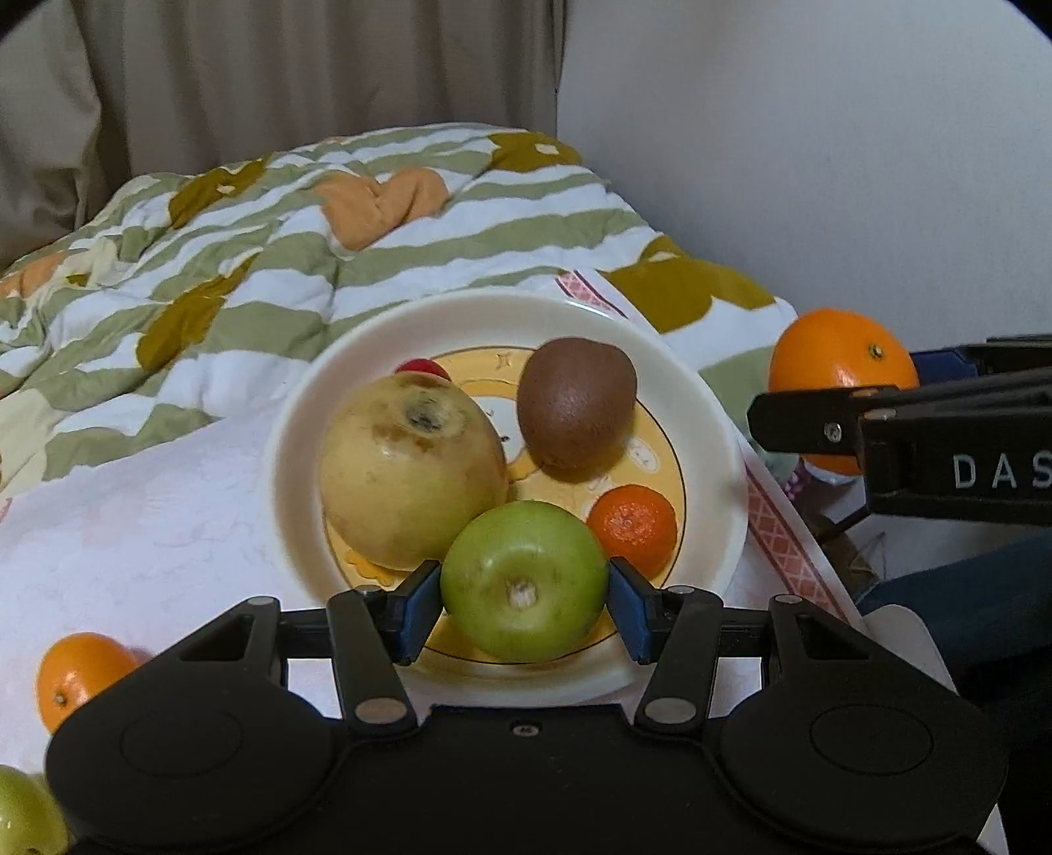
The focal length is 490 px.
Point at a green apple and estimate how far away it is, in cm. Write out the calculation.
Position in the image: (524, 580)
Endpoints: (475, 644), (576, 517)
Size in pixels = sqrt((576 - 475)^2 + (644 - 517)^2) = 162 px
Real size: about 4.6 cm
Depth = focal length * real size / size in pixels = 490 * 4.6 / 162 = 13.9 cm
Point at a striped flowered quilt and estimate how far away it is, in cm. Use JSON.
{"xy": [184, 310], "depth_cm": 50.3}
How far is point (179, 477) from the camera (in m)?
0.209
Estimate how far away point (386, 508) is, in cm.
15.1
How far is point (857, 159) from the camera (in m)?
0.450
